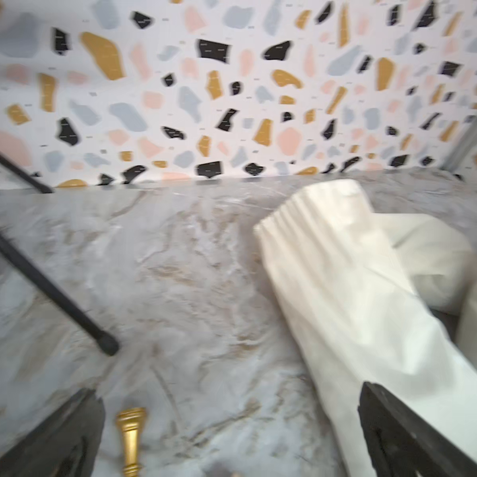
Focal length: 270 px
<question>What advance is still needed to bring the fingertips level with the cream cloth bag at [367, 332], in cm? Tell me briefly.</question>
<answer>Approximately 13.7 cm.</answer>
<question>Does the cream cloth bag at [367, 332] lie left or right of the jaws? Answer in a sentence.</question>
<answer>I'm going with right.</answer>
